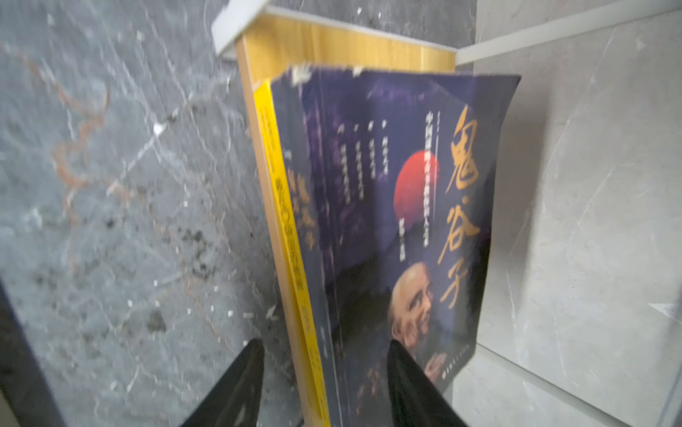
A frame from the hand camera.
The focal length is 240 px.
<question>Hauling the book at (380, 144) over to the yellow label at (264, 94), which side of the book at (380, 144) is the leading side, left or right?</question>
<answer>left</answer>
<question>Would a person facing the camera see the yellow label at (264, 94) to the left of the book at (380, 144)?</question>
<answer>no</answer>
